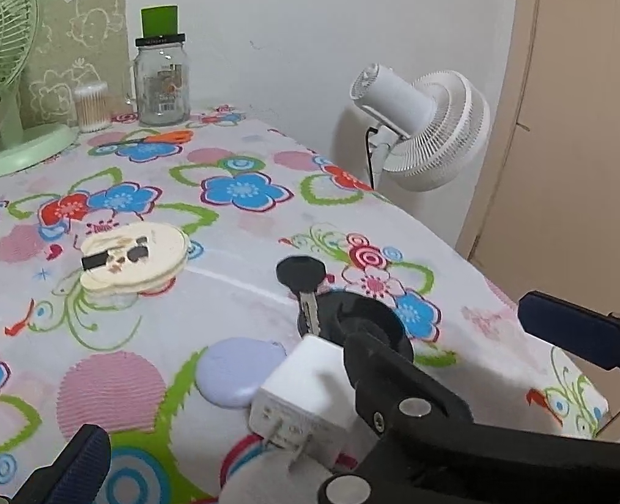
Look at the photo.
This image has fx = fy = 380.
Query: What's the distance from my viewpoint to the spot at pixel <41, 350>?
A: 161 millimetres
B: 316 millimetres
Result: A: 161 millimetres
Query: Compare the depth of the spot at pixel <331, 132> and the spot at pixel <276, 157>; which is closer to the camera?
A: the spot at pixel <276, 157>
B: the spot at pixel <331, 132>
Result: A: the spot at pixel <276, 157>
Query: Give me the range from the camera to the spot at pixel <533, 117>.
A: 939 millimetres
B: 1945 millimetres
Result: A: 939 millimetres
Query: If you measured straight from the spot at pixel <375, 252> to the spot at pixel <533, 117> with a ruler, what would you get?
A: 2406 millimetres
B: 656 millimetres
C: 1560 millimetres
D: 1011 millimetres
Result: D: 1011 millimetres
